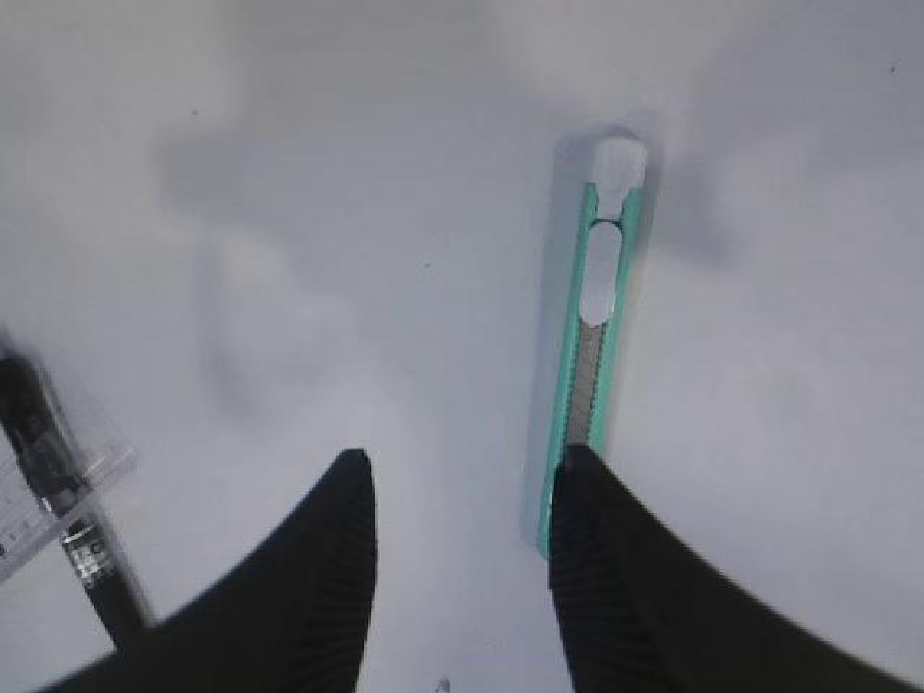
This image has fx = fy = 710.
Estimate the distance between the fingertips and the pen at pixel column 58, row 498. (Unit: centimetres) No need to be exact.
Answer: 19 centimetres.
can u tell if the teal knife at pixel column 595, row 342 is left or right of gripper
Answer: Right.
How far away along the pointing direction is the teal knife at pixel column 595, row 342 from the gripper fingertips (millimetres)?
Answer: 76 millimetres.
